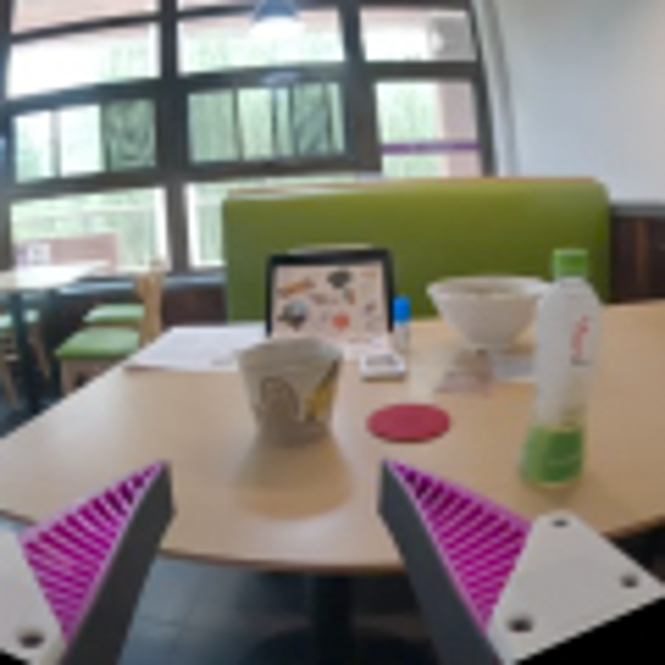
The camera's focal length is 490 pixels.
Judging by eye, the small red disc at pixel (x=407, y=423) is twenty inches from the camera.
Going straight from the green bench at pixel (x=429, y=224) to the small red disc at pixel (x=407, y=423) covers forty inches.
Relative to the camera, the cup at pixel (x=290, y=385) sits at a depth of seventeen inches.
Of the green bench at pixel (x=429, y=224) and the green bottle at pixel (x=556, y=390), the one in front from the camera's view is the green bottle.
Between the spot at pixel (x=218, y=590) and the spot at pixel (x=617, y=512), the nearer to the camera turns out to be the spot at pixel (x=617, y=512).
